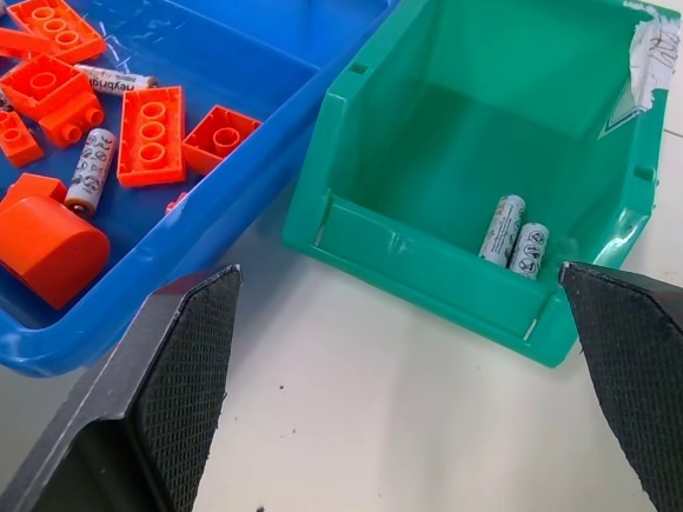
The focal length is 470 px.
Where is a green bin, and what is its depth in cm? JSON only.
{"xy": [433, 134], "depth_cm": 27.5}
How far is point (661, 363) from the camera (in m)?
0.070
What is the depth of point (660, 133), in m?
0.190
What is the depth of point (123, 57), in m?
0.279
